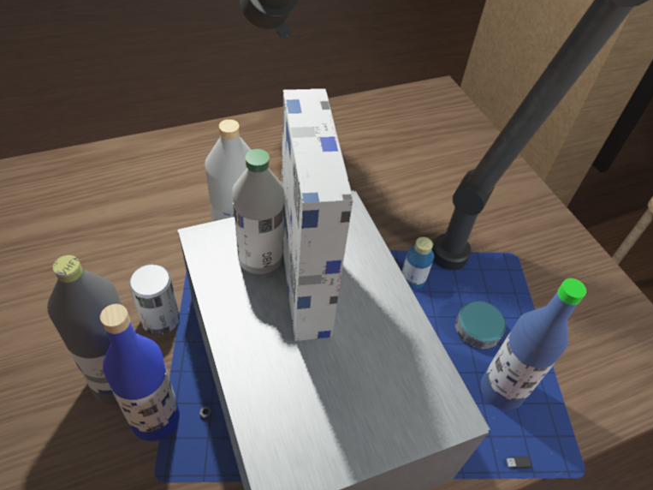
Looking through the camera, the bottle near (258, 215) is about 74.5 centimetres away.
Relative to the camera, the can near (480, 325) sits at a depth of 100.7 centimetres.
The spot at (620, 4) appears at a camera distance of 66.5 centimetres.
